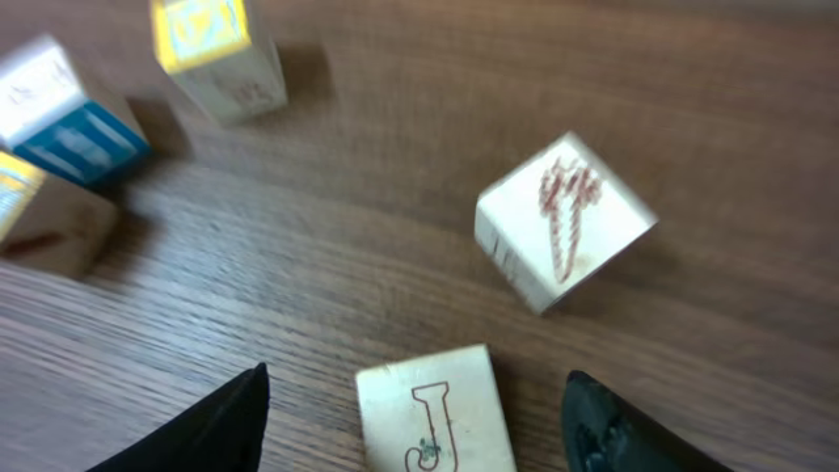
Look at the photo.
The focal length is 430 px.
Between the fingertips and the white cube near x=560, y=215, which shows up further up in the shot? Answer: The white cube near x=560, y=215 is further up in the shot.
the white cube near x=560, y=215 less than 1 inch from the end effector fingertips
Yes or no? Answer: No.
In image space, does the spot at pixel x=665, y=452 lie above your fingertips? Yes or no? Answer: No.
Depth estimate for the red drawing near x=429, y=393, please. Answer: From where the picture was taken, the red drawing near x=429, y=393 is about 3.6 inches away.
